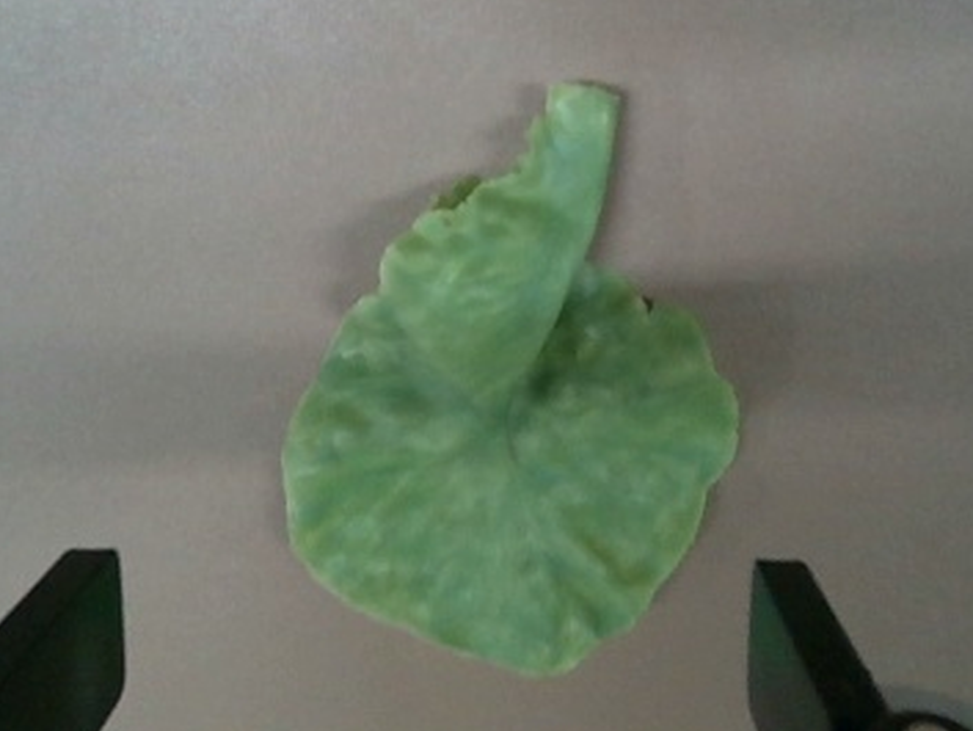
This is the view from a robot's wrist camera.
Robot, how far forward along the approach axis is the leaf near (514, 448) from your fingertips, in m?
About 0.101 metres.
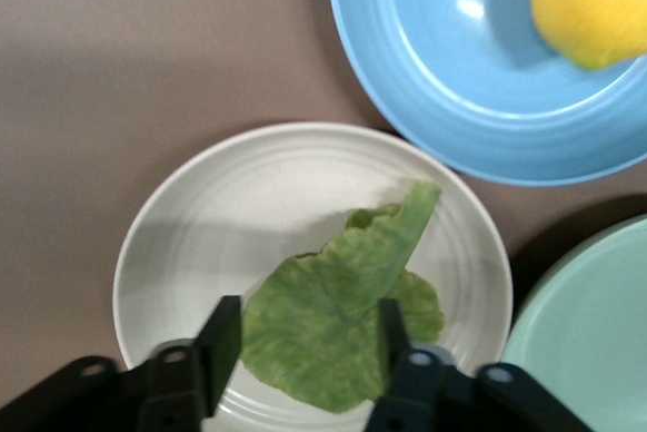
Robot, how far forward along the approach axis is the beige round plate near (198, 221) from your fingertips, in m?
About 0.050 metres.
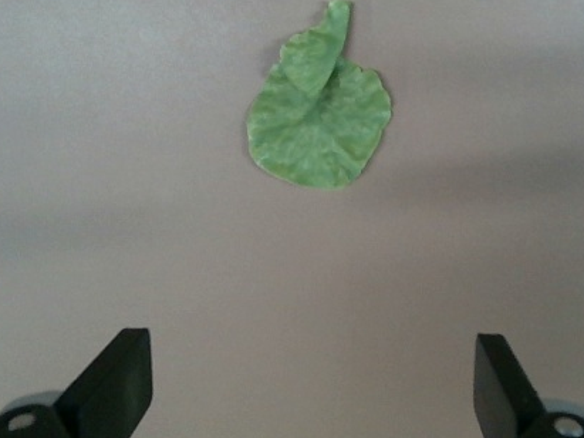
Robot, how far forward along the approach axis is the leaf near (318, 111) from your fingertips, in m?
About 0.276 metres.
